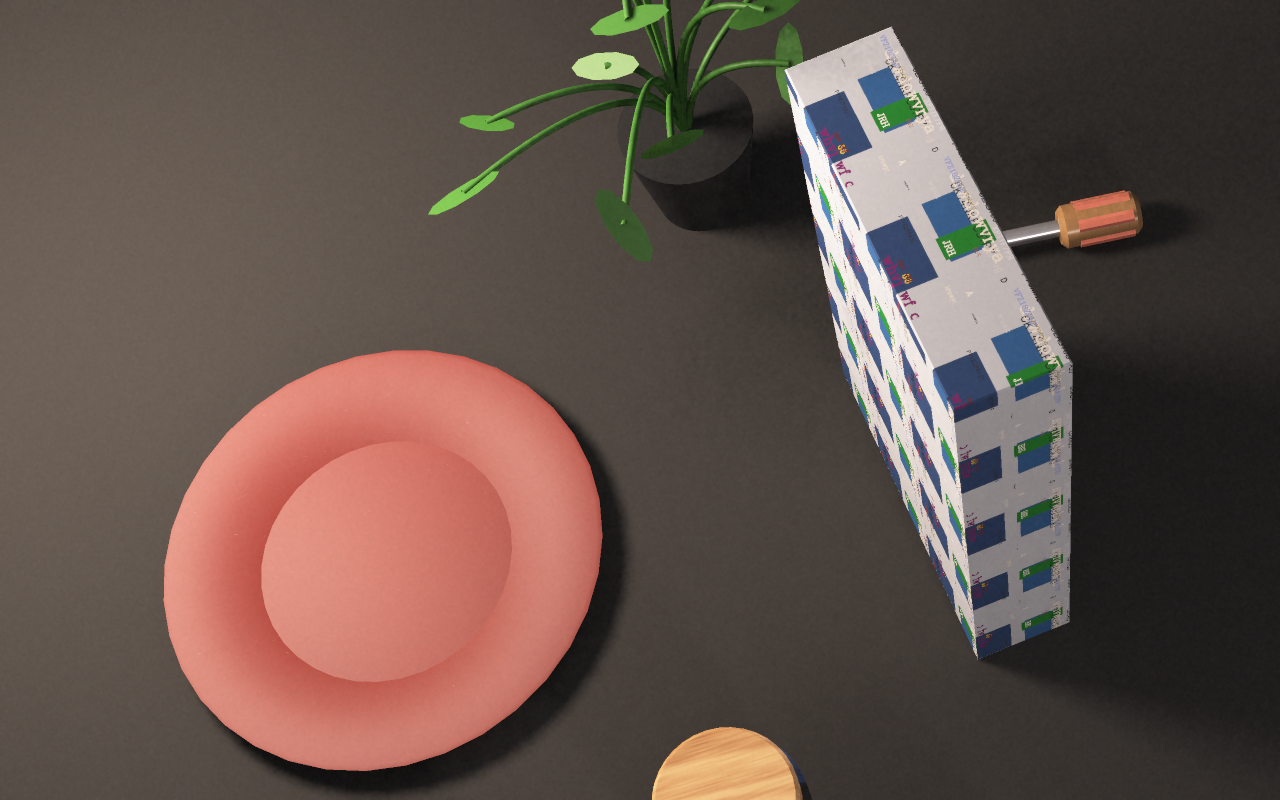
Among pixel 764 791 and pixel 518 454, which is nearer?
pixel 764 791

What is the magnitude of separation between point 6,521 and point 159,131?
0.282 m

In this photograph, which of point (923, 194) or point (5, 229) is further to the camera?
point (5, 229)

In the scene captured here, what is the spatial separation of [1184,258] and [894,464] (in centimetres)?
22.0

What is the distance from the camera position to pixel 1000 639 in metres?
1.118

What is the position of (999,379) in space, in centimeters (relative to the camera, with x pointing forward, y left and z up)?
(87.0, -14.8, 0.8)

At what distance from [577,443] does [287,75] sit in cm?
35.6

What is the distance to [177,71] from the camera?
1.410 m

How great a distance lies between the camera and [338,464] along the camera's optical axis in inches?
49.21

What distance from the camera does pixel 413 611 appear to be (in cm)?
119.9

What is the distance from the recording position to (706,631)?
1.167m

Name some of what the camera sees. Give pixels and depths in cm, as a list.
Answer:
- plate (382, 560): 121.7 cm
- box (940, 340): 88.2 cm

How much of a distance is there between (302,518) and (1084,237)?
481mm

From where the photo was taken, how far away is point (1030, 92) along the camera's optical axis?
1.286m

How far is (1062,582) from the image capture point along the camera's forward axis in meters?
1.078

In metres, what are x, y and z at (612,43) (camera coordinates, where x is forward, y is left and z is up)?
(1.358, 0.018, 0.228)

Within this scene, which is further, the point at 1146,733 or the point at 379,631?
the point at 379,631

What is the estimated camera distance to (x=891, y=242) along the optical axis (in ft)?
2.977
